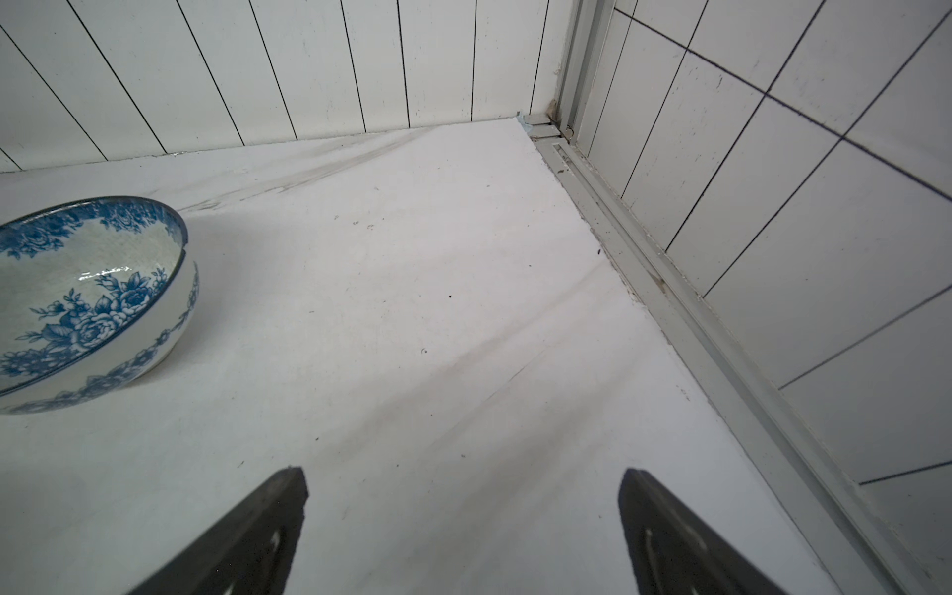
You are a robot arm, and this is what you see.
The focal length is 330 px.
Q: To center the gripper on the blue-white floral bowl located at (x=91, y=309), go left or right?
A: Hmm, left.
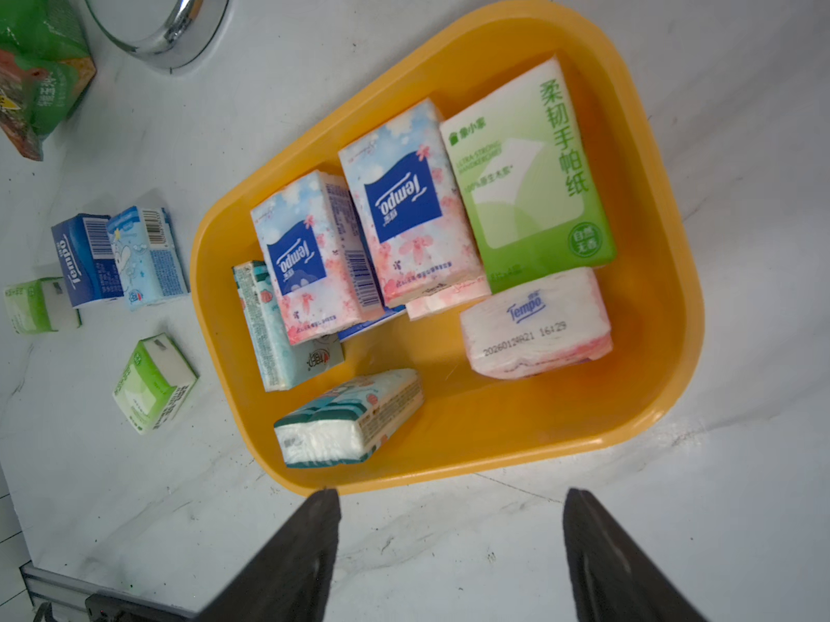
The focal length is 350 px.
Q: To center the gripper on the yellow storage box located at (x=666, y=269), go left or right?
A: Hmm, right.
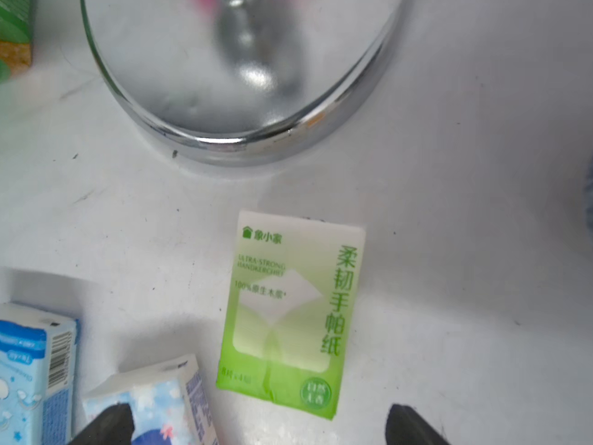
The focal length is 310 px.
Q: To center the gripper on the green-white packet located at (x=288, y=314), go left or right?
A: Hmm, right.
